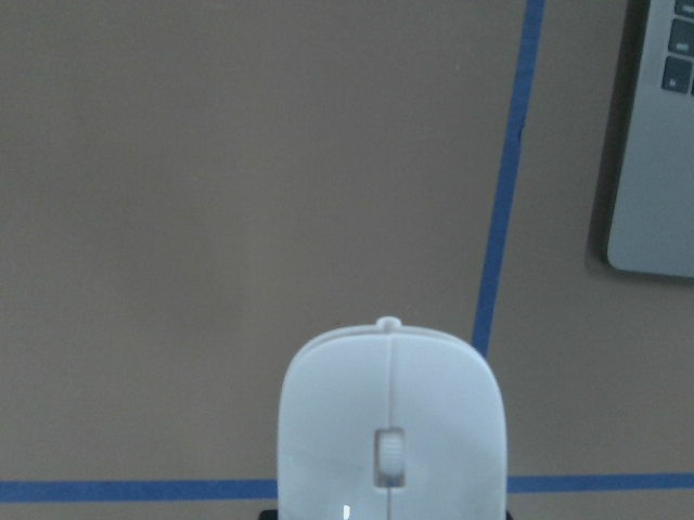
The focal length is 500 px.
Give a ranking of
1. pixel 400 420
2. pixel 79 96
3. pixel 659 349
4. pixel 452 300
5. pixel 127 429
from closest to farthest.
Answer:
pixel 400 420 < pixel 79 96 < pixel 127 429 < pixel 452 300 < pixel 659 349

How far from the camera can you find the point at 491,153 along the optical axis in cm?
25.5

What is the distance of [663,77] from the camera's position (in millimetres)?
263

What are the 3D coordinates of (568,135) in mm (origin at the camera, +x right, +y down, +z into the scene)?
(116, -66, 262)

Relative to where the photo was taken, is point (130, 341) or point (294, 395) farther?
point (130, 341)

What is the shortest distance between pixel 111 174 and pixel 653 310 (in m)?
0.294

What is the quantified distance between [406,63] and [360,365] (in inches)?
6.72

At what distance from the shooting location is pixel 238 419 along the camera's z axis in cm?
24.3

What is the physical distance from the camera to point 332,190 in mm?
239

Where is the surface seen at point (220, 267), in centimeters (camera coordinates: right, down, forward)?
(-5.8, 0.2, 23.2)

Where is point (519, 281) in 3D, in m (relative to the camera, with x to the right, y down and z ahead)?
(0.092, 0.010, 0.267)

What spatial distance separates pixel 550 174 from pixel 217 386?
199mm

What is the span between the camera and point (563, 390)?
281 mm

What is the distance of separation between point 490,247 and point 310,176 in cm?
10.1

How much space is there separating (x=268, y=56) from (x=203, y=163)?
56 millimetres

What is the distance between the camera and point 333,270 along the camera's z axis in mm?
244

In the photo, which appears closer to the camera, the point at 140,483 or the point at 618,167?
the point at 140,483

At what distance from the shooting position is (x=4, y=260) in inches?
8.40

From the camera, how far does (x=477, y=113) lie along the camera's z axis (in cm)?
25.1

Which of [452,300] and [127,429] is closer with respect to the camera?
[127,429]

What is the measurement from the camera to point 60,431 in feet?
0.745

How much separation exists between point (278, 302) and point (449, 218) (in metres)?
0.095

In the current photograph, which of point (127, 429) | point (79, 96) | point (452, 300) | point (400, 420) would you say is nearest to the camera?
point (400, 420)
